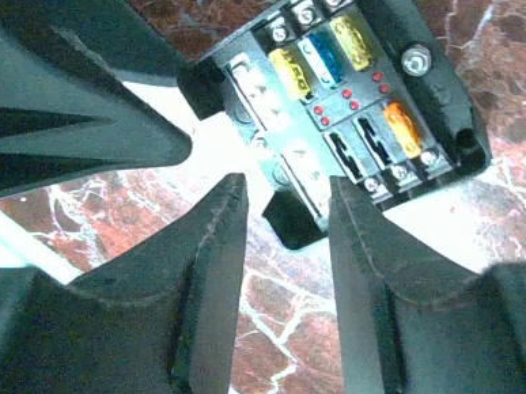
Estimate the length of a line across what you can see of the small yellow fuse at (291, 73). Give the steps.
Actual size ≈ 2.0 cm
Edges: (277, 49), (306, 98)
Apparent size = √((306 - 277)² + (98 - 49)²) = 57 px
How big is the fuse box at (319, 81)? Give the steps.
Actual size ≈ 8.4 cm
Edges: (273, 7), (396, 204)
Apparent size = √((396 - 273)² + (204 - 7)²) = 232 px
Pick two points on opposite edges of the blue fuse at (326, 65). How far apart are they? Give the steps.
Actual size ≈ 1.9 cm
Edges: (311, 35), (336, 84)
Apparent size = √((336 - 311)² + (84 - 35)²) = 55 px
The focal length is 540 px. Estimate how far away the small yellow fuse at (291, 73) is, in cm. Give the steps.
Depth = focal length × actual size / apparent size = 540 × 2.0 / 57 = 18.9 cm
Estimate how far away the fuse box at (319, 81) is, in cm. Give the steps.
Depth = focal length × actual size / apparent size = 540 × 8.4 / 232 = 19.6 cm
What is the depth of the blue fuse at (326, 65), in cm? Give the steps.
Depth = focal length × actual size / apparent size = 540 × 1.9 / 55 = 18.7 cm
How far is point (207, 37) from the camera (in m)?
0.227
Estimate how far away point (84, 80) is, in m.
0.156
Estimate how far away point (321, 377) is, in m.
0.261
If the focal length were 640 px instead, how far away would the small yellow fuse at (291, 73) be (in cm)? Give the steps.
Depth = focal length × actual size / apparent size = 640 × 2.0 / 57 = 22.5 cm
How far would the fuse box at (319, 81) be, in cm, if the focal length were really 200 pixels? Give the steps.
Depth = focal length × actual size / apparent size = 200 × 8.4 / 232 = 7.2 cm
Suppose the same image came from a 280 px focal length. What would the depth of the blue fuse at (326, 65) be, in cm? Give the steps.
Depth = focal length × actual size / apparent size = 280 × 1.9 / 55 = 9.7 cm
